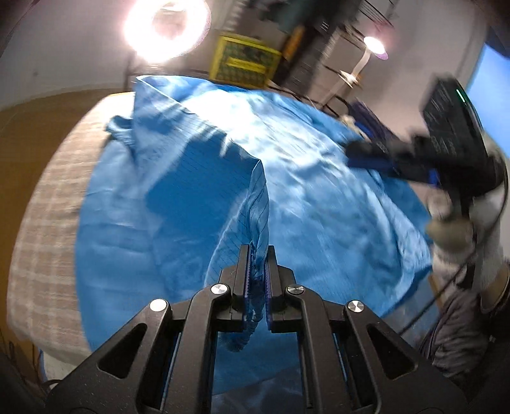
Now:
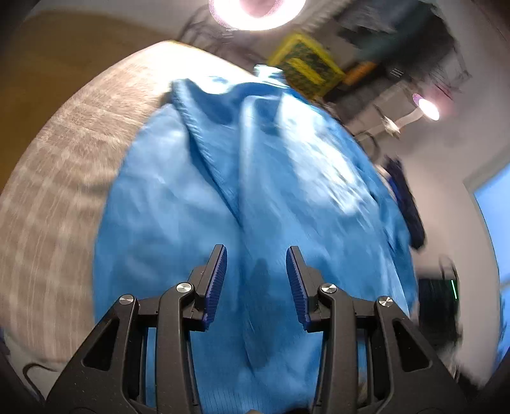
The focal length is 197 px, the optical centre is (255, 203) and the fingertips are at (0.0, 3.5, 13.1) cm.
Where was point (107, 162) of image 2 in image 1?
[79, 194]
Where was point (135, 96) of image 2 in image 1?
[91, 146]
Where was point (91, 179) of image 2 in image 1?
[70, 208]
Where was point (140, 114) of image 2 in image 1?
[96, 156]
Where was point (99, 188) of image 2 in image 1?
[75, 212]
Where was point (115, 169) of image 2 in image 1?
[84, 196]
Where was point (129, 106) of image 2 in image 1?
[88, 154]
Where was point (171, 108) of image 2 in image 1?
[115, 142]
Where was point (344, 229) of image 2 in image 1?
[304, 180]
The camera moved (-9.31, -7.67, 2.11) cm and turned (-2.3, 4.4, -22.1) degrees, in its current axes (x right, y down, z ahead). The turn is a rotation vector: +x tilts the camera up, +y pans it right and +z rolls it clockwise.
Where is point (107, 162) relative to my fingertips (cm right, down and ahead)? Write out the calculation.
Match in image 1: (79, 194)
Lens distortion: too large to triangulate
Estimated depth ≈ 15.6 cm
Right of the camera ≈ -15.1 cm
Down from the camera ≈ -4.2 cm
Offset = (right, down, depth) - fingertips = (-15.1, -4.2, 15.6) - (0.0, 3.5, 13.1) = (-15.1, -7.7, 2.5) cm
Between the fingers? no
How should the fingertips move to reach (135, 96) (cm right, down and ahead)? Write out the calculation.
Match in image 1: (91, 146)
Lens distortion: too large to triangulate
Estimated depth ≈ 21.2 cm
Right of the camera ≈ -17.1 cm
Down from the camera ≈ -15.2 cm
Offset = (right, down, depth) - fingertips = (-17.1, -15.2, 21.2) - (0.0, 3.5, 13.1) = (-17.1, -18.7, 8.1) cm
Between the fingers? no
